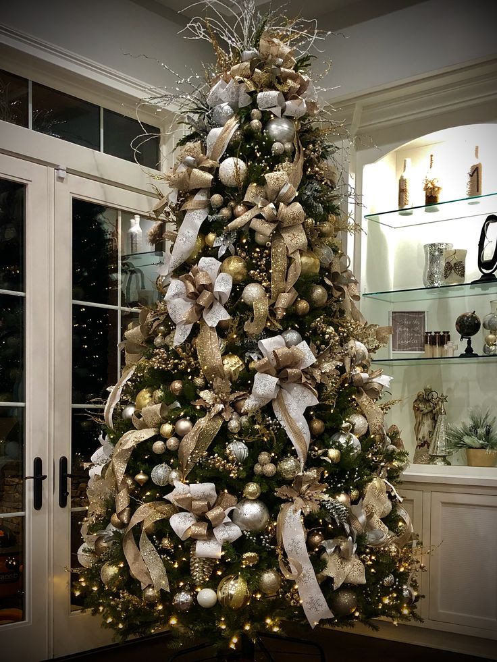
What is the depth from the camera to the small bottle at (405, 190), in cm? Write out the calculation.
Edge pixels: (404, 159), (407, 215)
Physical size across the line of sight ≈ 28.9 cm
Apparent size = sqrt((407 - 404)^2 + (215 - 159)^2) = 56 px
Focal length ≈ 700 px
Distance = focal length * physical size / apparent size = 700 * 28.9 / 56 = 361.2 cm
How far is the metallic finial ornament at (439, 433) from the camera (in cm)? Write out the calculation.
Edge pixels: (440, 395), (440, 465)
Physical size across the line of sight ≈ 32.6 cm
Apparent size = 465 - 395 = 70 px
Distance = focal length * physical size / apparent size = 700 * 32.6 / 70 = 326.0 cm
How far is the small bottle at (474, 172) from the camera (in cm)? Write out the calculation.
Edge pixels: (475, 145), (474, 198)
Physical size across the line of sight ≈ 25.1 cm
Apparent size = sqrt((475 - 474)^2 + (198 - 145)^2) = 53 px
Distance = focal length * physical size / apparent size = 700 * 25.1 / 53 = 331.5 cm
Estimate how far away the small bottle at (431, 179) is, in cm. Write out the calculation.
Edge pixels: (432, 153), (432, 211)
Physical size across the line of sight ≈ 28.9 cm
Apparent size = 211 - 153 = 58 px
Distance = focal length * physical size / apparent size = 700 * 28.9 / 58 = 348.8 cm
